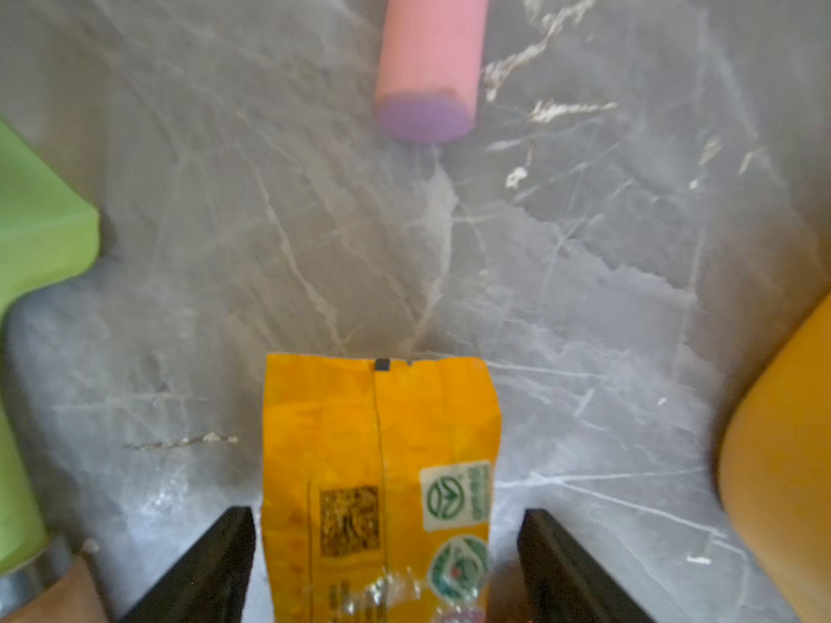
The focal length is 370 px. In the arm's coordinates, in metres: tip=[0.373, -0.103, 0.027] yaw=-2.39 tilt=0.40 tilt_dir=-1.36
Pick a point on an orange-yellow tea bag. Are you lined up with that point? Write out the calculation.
Orange-yellow tea bag: at (379, 432)
Going straight down, the gripper lands at: (380, 529)
Gap right in the image ≈ -0.001 m
Gap up in the image ≈ 0.027 m
Image right, in the arm's axes = (cos(yaw), sin(yaw)) = (cos(-2.39), sin(-2.39)) = (-0.731, -0.683)
Image up, in the arm's axes = (-sin(yaw), cos(yaw)) = (0.683, -0.731)
Move = gap right × image right + gap up × image up = -0.001 × (-0.731, -0.683) + 0.027 × (0.683, -0.731) = (0.019, -0.019) m
New position = tip + move = (0.373, -0.103) + (0.019, -0.019) = (0.392, -0.122) m
Length of the move = √(0.019² + (-0.019)²) = 0.027 m
Lined up (within 0.02 m)? 0.027 ≥ 0.02, so no
